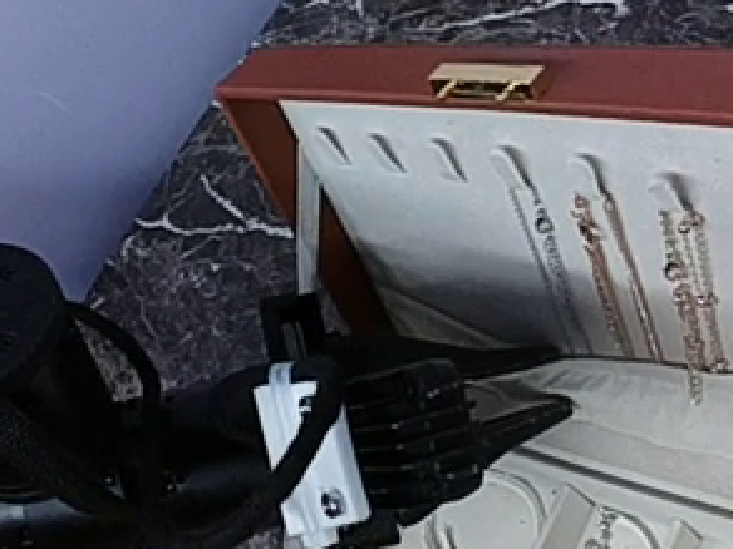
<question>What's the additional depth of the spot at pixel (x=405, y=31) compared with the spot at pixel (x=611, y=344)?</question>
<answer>About 33 cm further away.</answer>
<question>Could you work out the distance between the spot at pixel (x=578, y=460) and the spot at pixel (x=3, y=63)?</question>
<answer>The distance is about 54 cm.</answer>
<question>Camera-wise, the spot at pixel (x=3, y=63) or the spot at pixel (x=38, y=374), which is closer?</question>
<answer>The spot at pixel (x=38, y=374) is nearer the lens.</answer>
